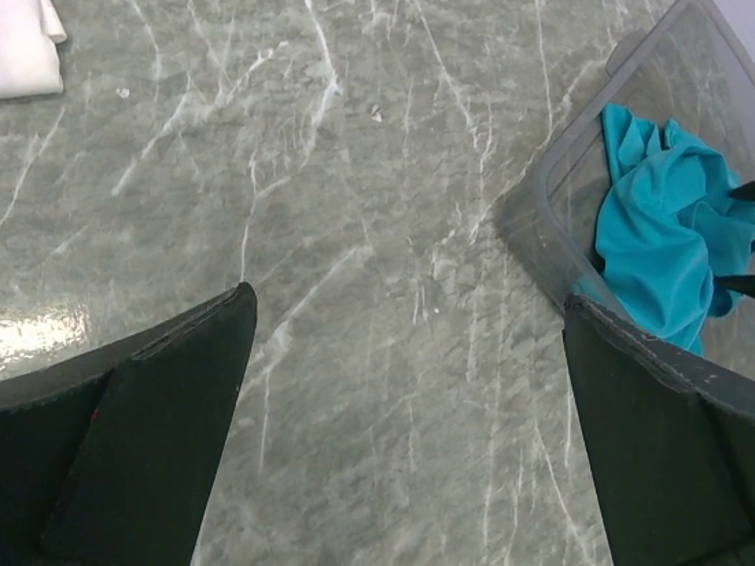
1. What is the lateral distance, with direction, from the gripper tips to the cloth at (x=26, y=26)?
left: 8.5 inches
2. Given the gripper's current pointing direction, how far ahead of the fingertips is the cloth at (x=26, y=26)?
7.5 inches
